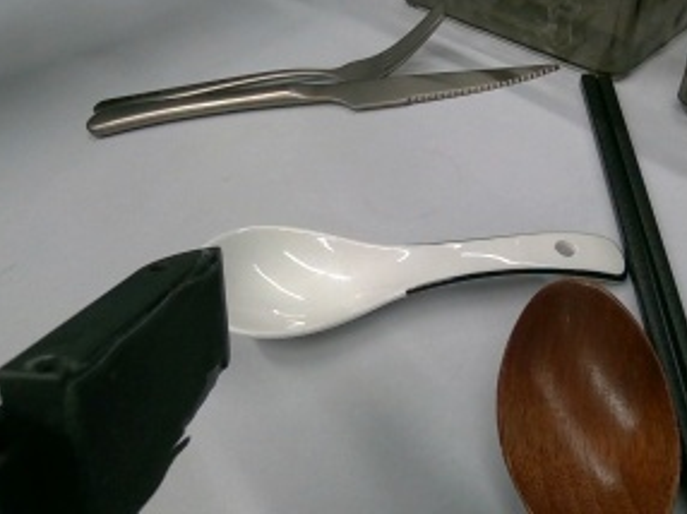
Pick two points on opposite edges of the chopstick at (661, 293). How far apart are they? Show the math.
True size ≈ 1.1 cm
Endpoints: (639, 301), (675, 289)
Size in the image = √((675 − 639)² + (301 − 289)²) = 38 px
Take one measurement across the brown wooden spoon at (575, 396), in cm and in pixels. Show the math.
True size ≈ 4.1 cm
Endpoints: (498, 396), (668, 396)
Size in the image = 668 − 498 = 170 px
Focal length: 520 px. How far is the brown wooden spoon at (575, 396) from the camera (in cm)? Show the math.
Distance = focal length × true size / size in the image = 520 × 4.1 / 170 = 12.5 cm
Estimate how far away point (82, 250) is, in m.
0.207
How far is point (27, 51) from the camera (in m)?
0.346
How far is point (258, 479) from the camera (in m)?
0.136
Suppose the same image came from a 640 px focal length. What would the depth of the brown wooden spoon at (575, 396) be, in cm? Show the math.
Distance = focal length × true size / size in the image = 640 × 4.1 / 170 = 15.4 cm
